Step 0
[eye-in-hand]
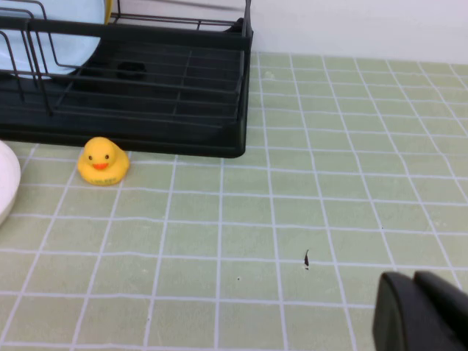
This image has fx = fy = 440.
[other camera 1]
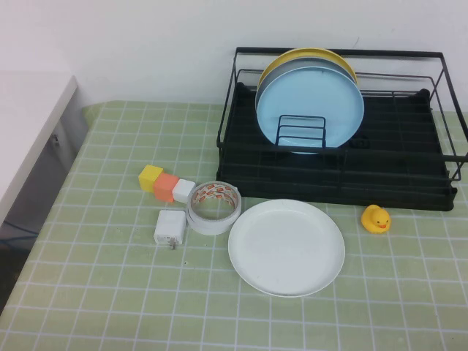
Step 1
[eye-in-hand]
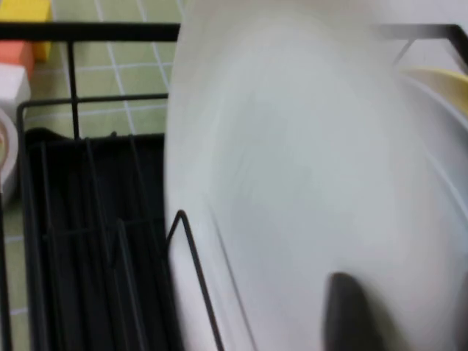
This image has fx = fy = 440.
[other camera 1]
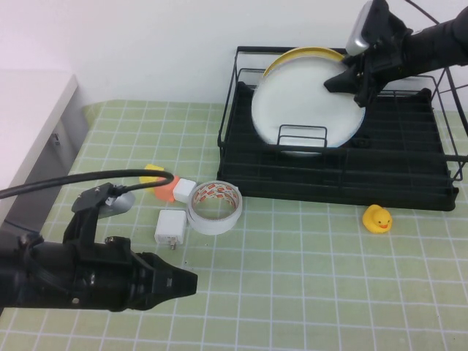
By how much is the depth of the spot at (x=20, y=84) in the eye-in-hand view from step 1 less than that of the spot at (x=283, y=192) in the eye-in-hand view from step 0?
5.3 inches
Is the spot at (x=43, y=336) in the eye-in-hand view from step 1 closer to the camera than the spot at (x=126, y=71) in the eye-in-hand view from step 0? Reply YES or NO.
YES
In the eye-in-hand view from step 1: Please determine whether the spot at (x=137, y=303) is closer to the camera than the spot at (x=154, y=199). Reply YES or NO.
YES
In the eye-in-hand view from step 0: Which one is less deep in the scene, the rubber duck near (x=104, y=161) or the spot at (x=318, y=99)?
The rubber duck near (x=104, y=161)
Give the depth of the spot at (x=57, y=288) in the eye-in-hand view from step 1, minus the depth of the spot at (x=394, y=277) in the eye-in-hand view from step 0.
5.9 inches
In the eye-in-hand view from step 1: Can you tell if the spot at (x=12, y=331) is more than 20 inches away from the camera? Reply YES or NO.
NO
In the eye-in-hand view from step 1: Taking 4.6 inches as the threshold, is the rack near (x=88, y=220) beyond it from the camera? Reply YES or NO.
YES
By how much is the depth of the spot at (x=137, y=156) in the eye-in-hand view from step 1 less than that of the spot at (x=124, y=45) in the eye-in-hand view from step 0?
11.5 inches
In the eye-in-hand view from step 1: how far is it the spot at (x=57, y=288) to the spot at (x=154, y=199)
3.3 inches
